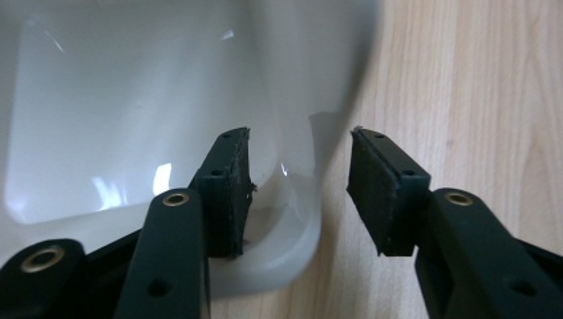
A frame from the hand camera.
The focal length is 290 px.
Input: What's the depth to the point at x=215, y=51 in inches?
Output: 6.0 inches
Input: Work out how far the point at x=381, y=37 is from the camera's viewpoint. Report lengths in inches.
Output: 6.2 inches
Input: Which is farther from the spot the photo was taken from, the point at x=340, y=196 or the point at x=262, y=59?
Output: The point at x=262, y=59
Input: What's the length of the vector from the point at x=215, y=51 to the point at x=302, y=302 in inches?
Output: 5.0 inches
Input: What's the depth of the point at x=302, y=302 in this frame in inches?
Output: 4.5 inches
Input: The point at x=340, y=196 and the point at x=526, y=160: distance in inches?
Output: 3.5 inches
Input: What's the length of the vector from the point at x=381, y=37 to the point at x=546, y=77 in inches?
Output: 3.3 inches
